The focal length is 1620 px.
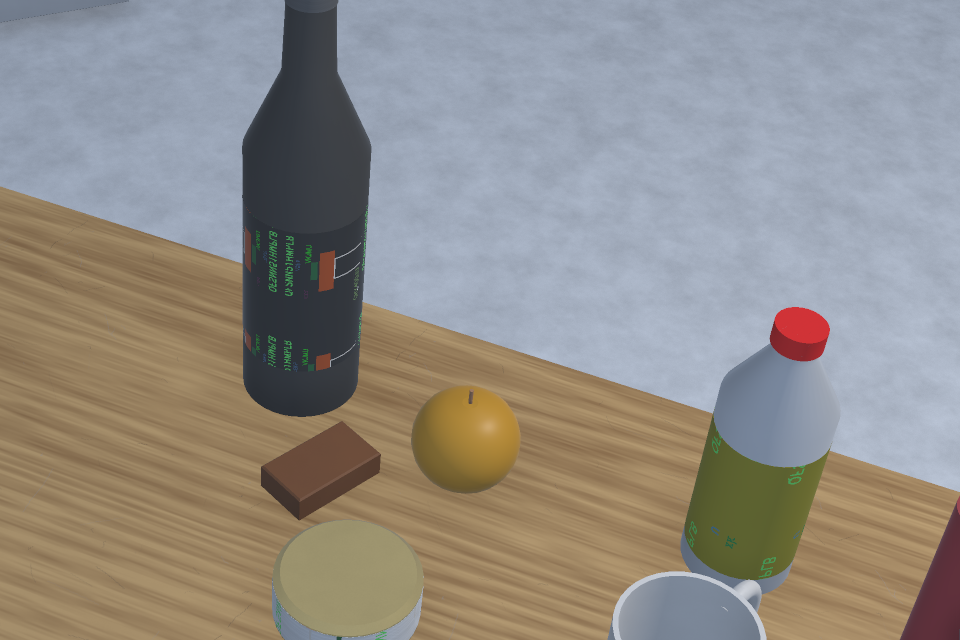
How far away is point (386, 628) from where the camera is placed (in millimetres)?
884

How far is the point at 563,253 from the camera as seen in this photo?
88.04 inches

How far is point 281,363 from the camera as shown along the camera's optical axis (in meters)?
1.018

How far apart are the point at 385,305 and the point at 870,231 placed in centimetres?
73.5

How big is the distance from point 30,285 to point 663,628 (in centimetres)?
51.3

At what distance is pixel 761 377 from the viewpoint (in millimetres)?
883

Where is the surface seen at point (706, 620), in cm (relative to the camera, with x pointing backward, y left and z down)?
(-87.1, -12.2, 16.2)

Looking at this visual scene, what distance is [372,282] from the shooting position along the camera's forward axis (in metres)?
2.150

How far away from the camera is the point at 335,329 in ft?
3.305

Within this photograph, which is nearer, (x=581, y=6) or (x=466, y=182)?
(x=466, y=182)

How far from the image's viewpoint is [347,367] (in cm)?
104.0

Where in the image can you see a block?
(320, 470)

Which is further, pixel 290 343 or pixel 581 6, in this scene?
pixel 581 6

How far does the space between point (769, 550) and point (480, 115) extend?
1.612 m

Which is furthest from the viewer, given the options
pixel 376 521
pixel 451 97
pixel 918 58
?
pixel 918 58

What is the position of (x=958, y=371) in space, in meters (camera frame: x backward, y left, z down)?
(-2.122, -0.629, 0.068)

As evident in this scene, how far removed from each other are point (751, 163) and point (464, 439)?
1.570m

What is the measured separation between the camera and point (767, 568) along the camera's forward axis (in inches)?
37.46
